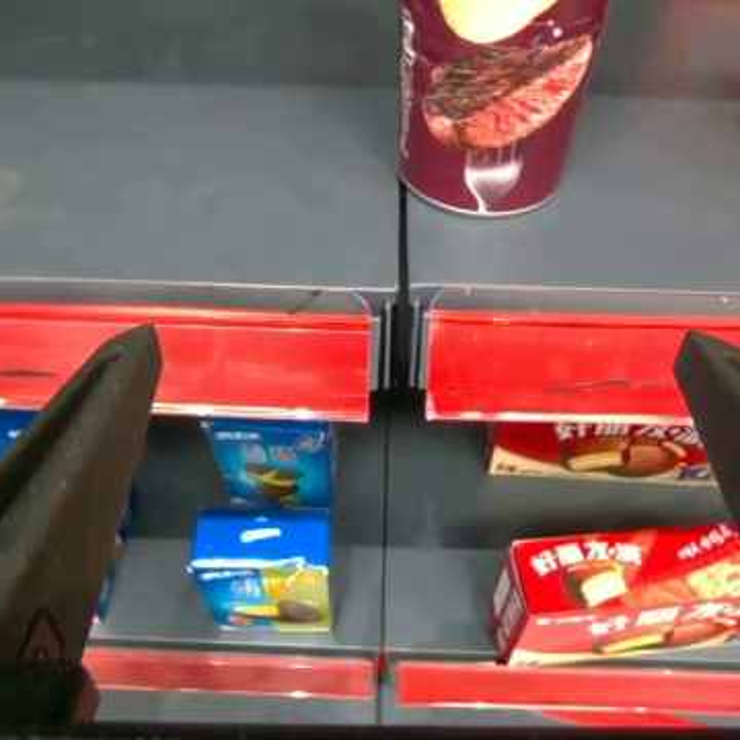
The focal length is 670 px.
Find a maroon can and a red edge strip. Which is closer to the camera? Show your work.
Maroon can: at (498, 54), depth ≈ 20.4 cm
Red edge strip: at (299, 677), depth ≈ 53.0 cm
Comparison: 20.4 < 53.0
Answer: maroon can
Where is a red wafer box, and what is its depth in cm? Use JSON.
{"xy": [609, 595], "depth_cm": 43.8}
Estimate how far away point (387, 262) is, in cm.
24.2
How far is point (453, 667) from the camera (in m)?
0.52
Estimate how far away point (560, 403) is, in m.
0.24
